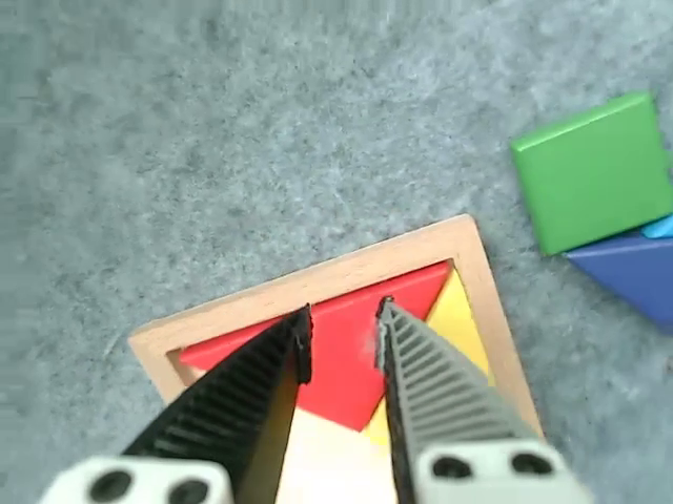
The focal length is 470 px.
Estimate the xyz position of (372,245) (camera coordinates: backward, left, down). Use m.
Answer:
(-0.150, -0.012, -0.003)

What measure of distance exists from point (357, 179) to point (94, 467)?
10.1 centimetres

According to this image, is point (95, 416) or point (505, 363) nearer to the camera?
point (505, 363)

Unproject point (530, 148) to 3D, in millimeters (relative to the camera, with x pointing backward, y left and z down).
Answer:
(-128, -53, -28)

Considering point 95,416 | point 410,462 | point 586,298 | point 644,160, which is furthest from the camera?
point 95,416

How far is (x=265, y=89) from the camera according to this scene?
137 millimetres

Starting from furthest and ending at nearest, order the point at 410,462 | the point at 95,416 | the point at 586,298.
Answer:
the point at 95,416, the point at 586,298, the point at 410,462

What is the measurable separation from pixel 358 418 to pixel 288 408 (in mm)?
57

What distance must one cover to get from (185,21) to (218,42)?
0.010 m

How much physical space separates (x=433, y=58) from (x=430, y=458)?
0.102 m

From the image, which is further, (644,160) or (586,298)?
(586,298)

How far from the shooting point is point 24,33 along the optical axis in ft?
0.453

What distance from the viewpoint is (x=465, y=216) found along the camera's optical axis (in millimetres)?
140

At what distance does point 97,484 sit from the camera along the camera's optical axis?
0.230ft

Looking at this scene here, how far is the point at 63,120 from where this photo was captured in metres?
0.146

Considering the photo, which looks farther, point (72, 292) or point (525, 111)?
point (72, 292)

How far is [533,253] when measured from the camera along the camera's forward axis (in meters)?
0.148

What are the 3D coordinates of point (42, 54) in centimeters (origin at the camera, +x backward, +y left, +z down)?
(-14.0, 8.6, -5.9)

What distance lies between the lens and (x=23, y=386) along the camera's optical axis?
0.186m

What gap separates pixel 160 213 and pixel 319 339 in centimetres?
6.6

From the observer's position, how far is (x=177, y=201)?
0.500 ft

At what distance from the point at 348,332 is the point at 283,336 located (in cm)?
3.8

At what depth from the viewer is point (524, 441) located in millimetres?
78
